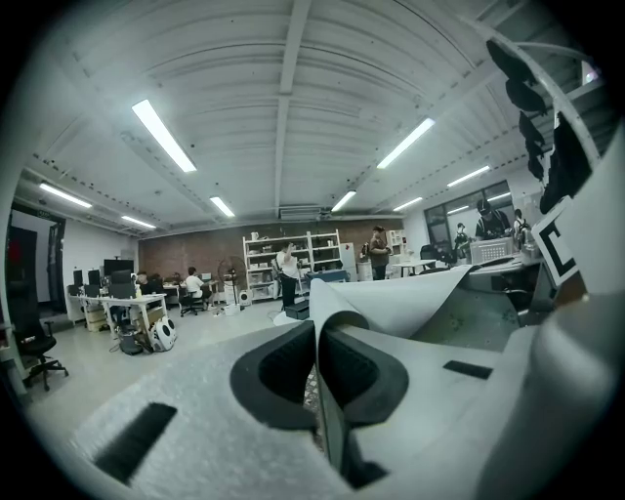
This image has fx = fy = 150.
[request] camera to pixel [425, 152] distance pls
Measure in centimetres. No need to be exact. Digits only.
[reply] 219
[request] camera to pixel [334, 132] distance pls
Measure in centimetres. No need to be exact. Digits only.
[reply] 182
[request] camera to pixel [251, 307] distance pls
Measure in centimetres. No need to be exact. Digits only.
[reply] 374
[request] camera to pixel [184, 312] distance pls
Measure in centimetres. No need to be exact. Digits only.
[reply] 303
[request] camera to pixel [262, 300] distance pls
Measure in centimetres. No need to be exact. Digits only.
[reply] 441
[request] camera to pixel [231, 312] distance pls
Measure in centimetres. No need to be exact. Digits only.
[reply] 313
